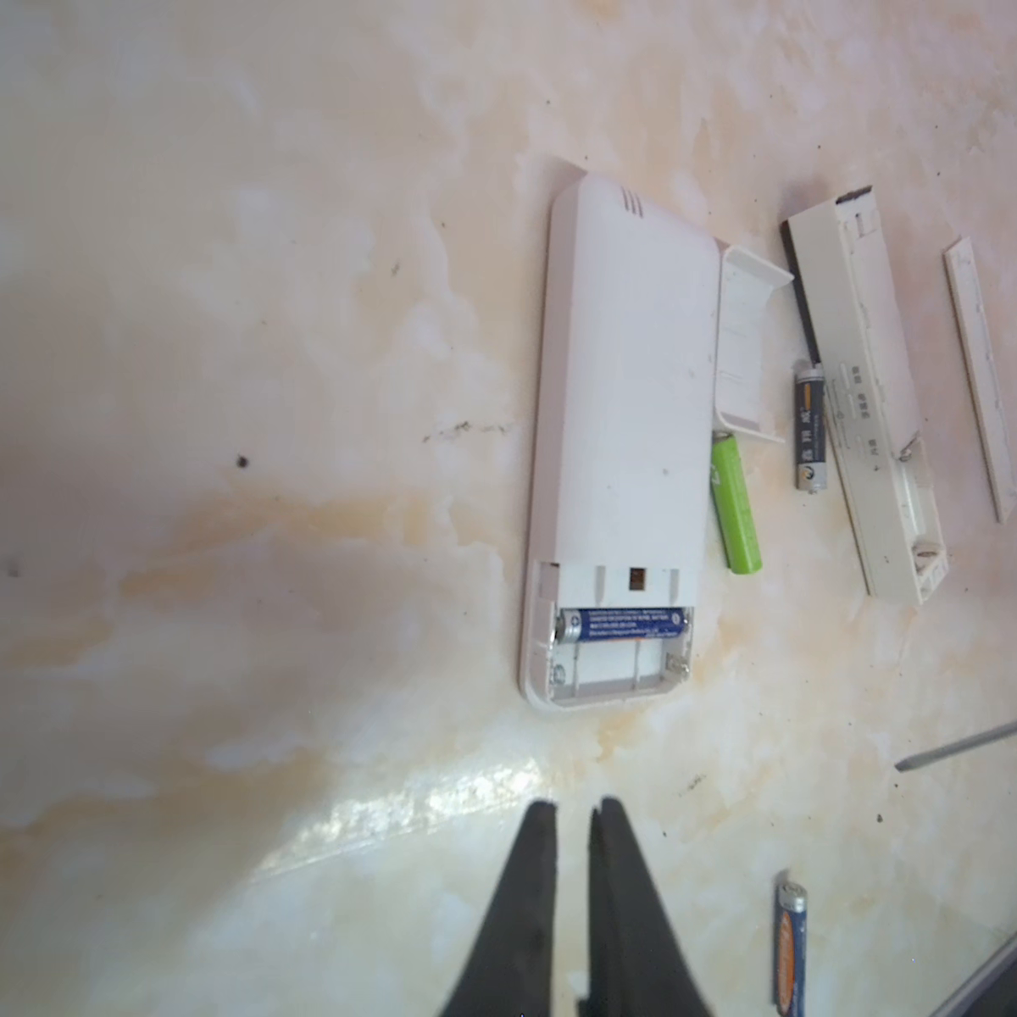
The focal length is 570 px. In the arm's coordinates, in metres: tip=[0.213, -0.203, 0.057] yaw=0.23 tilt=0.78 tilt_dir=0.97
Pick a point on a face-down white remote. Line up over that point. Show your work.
Face-down white remote: pixel (625, 397)
Spot straight below the gripper: (440, 744)
Gap right in the picture ~ 0.043 m
Gap up in the picture ~ 0.080 m
Picture right, in the arm's axes = (cos(yaw), sin(yaw)) = (cos(0.23), sin(0.23)) = (0.974, 0.228)
Picture up, in the arm's axes = (-sin(yaw), cos(yaw)) = (-0.228, 0.974)
Move = gap right * picture right + gap up * picture up = 0.043 * (0.974, 0.228) + 0.080 * (-0.228, 0.974) = (0.024, 0.088) m
Target = tip + move = (0.213, -0.203) + (0.024, 0.088) = (0.237, -0.115) m
Distance to move = sqrt(0.024**2 + 0.088**2) = 0.091 m
Lined up to begin with (within 0.02 m)? 0.091 >= 0.02, so no
